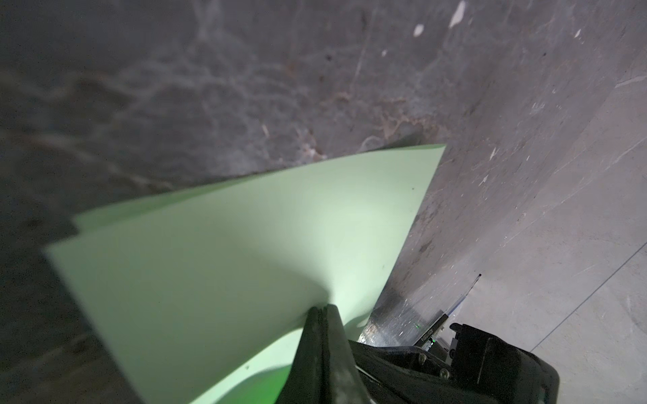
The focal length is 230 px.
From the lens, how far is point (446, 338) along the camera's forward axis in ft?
1.592

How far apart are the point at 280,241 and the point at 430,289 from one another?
0.803 feet

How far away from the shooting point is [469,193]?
155 millimetres

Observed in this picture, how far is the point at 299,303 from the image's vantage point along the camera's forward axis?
84 millimetres

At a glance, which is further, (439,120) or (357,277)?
(357,277)

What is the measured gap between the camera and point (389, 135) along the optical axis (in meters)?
0.068

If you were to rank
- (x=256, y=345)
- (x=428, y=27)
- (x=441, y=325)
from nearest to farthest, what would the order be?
1. (x=428, y=27)
2. (x=256, y=345)
3. (x=441, y=325)

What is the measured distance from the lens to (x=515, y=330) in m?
0.615

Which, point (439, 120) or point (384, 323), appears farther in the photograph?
point (384, 323)

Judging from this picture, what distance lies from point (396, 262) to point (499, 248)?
26.47 inches

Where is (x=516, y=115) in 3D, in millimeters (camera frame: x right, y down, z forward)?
(116, -42, 135)

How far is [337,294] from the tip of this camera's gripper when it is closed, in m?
0.013

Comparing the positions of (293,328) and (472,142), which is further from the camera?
(472,142)

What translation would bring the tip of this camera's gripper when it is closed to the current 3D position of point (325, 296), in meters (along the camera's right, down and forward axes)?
(0.002, -0.010, 0.001)

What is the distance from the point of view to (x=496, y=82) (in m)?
0.096

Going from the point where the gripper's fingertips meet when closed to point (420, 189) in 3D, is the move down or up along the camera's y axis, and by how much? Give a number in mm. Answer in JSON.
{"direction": "up", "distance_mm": 52}

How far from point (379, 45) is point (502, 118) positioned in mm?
111

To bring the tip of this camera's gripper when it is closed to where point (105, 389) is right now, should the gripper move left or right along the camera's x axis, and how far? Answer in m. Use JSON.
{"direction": "left", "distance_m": 0.048}

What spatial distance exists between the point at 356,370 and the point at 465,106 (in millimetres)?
96

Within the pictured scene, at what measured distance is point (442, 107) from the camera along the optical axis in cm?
7.9

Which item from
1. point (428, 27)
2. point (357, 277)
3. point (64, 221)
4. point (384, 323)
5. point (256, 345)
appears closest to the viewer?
point (64, 221)

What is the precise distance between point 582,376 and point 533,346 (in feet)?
0.285

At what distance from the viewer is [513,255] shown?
1.972 ft

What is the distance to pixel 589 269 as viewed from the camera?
1.645ft

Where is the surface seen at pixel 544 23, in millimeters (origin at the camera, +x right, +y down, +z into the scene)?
(96, -68, 97)

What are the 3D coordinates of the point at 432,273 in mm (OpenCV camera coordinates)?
(102, 72, 211)

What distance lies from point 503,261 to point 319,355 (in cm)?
75.1
